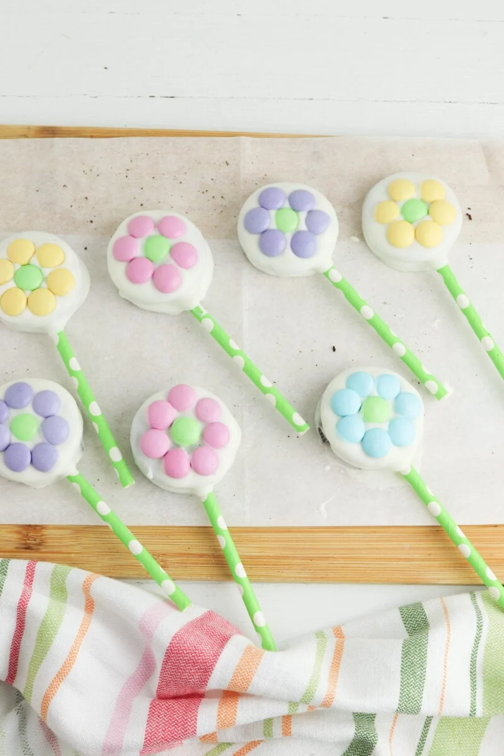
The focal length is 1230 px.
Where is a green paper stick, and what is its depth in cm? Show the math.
Pixel: (238, 571)
Edge pixels: (208, 495), (271, 649)
Span in pixels = √((271 − 208)² + (649 − 495)²) = 166 px
Physical span ≈ 8.0 cm
Distance from the camera = focal length × physical span ÷ span in pixels = 1230 × 8.0 ÷ 166 = 59.3 cm
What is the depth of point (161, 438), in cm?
59.1
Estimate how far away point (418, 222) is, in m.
0.620
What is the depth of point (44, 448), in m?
0.589
